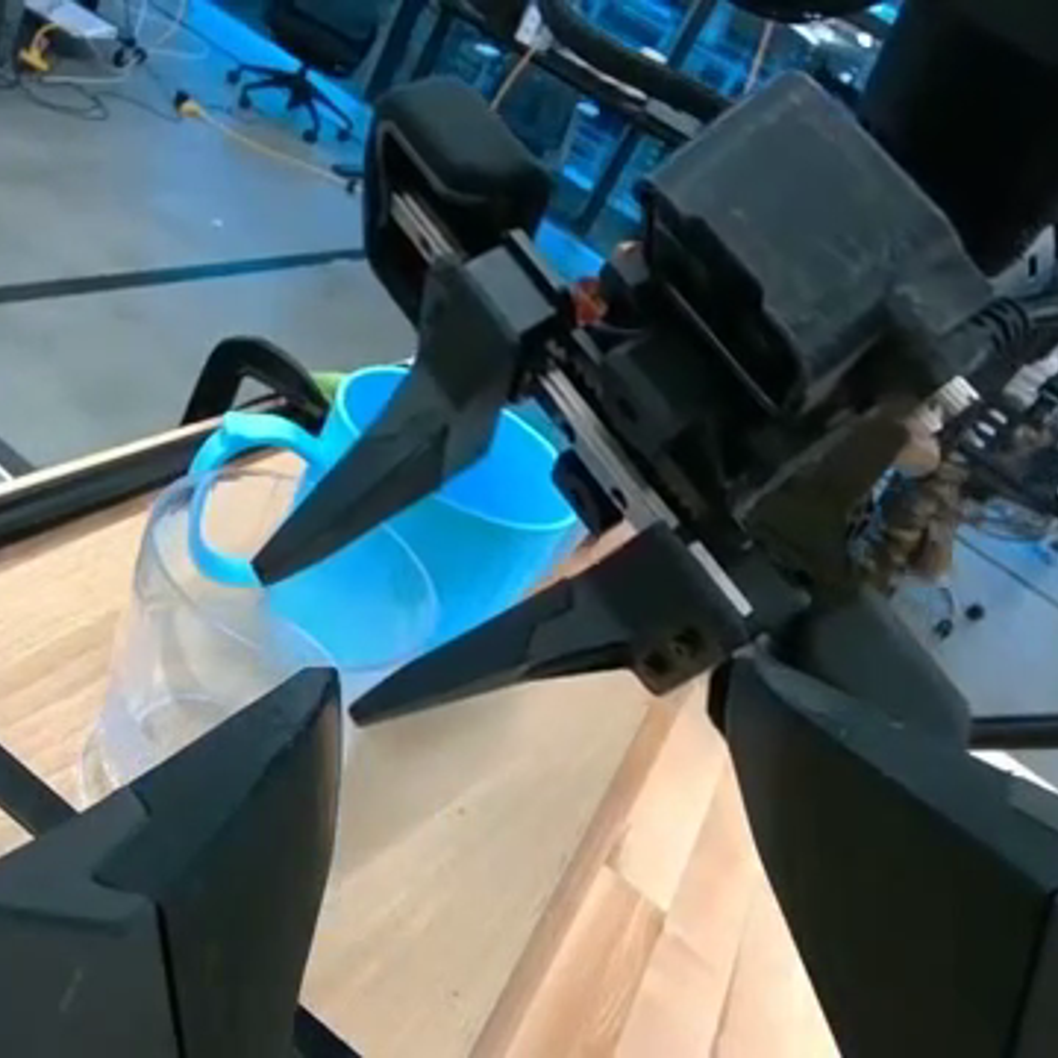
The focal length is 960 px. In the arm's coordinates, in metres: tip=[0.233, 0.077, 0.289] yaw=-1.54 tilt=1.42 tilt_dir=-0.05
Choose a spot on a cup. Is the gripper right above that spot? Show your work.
Cup: pixel (365, 592)
Where the gripper would land: below the image
Gap right in the image ~ 0.008 m
Gap up in the image ~ 0.150 m
Image right, in the arm's axes = (cos(yaw), sin(yaw)) = (cos(-1.54), sin(-1.54)) = (0.031, -1.000)
Image up, in the arm's axes = (-sin(yaw), cos(yaw)) = (1.000, 0.031)
Move = gap right * image right + gap up * image up = 0.008 * (0.031, -1.000) + 0.150 * (1.000, 0.031) = (0.150, -0.003) m
Goal = tip + move = (0.233, 0.077) + (0.150, -0.003) = (0.383, 0.074) m
Length of the move = sqrt(0.150**2 + (-0.003)**2) = 0.150 m
Lined up (within 0.02 m)? 0.150 >= 0.02, so no
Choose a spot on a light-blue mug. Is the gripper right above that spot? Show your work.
Light-blue mug: pixel (489, 530)
Where the gripper would land: below the image
Gap right in the image ~ 0.033 m
Gap up in the image ~ 0.158 m
Image right, in the arm's axes = (cos(yaw), sin(yaw)) = (cos(-1.54), sin(-1.54)) = (0.031, -1.000)
Image up, in the arm's axes = (-sin(yaw), cos(yaw)) = (1.000, 0.031)
Move = gap right * image right + gap up * image up = 0.033 * (0.031, -1.000) + 0.158 * (1.000, 0.031) = (0.159, -0.028) m
Goal = tip + move = (0.233, 0.077) + (0.159, -0.028) = (0.392, 0.049) m
Length of the move = sqrt(0.159**2 + (-0.028)**2) = 0.161 m
Lined up (within 0.02 m)? 0.161 >= 0.02, so no
